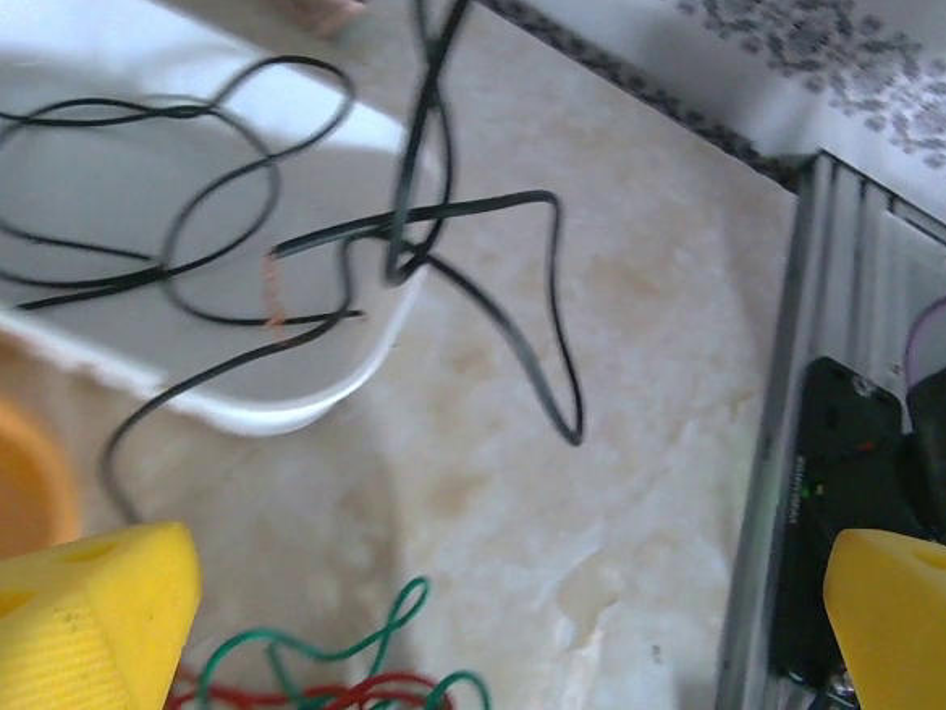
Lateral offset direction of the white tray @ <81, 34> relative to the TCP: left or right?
Left.
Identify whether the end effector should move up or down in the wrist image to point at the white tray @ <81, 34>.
Up.
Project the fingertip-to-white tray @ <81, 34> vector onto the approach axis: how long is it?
26.5 cm.
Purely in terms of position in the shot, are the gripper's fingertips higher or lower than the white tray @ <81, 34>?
Lower.
